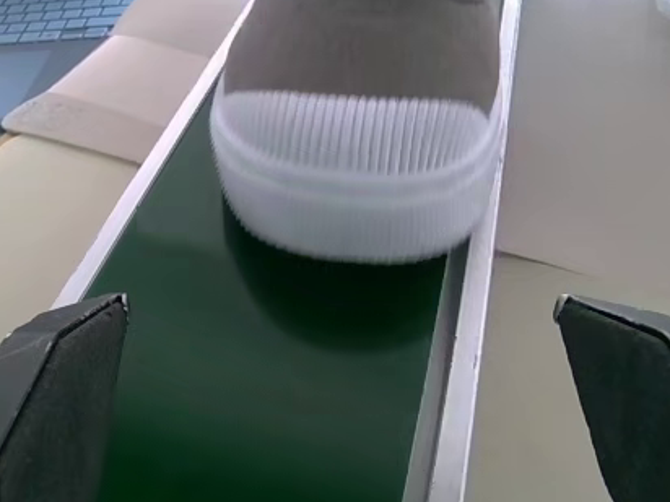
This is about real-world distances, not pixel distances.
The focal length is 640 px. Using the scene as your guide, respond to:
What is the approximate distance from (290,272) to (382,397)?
0.113 feet

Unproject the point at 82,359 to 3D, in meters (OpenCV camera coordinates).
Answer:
(-0.032, 0.014, 0.079)

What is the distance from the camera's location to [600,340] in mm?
94

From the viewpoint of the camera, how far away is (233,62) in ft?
0.502

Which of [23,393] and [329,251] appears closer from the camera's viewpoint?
[23,393]

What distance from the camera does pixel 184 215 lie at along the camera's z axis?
0.521 feet

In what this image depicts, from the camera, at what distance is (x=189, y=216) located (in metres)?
0.158

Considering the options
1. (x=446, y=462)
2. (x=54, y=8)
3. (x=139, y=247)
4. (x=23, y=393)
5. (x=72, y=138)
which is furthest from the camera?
(x=54, y=8)

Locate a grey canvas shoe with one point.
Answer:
[360, 88]

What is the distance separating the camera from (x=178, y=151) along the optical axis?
17.8 centimetres

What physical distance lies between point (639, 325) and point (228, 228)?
9.5 cm

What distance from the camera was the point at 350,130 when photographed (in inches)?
5.13

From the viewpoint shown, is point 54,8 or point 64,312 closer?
point 64,312

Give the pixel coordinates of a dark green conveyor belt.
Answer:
[262, 480]

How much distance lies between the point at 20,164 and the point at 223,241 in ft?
0.576

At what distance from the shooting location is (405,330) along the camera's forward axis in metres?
0.132

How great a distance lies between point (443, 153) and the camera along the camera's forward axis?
0.135 metres

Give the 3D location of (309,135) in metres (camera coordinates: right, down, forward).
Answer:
(-0.005, -0.023, 0.131)

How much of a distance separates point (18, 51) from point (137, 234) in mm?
422
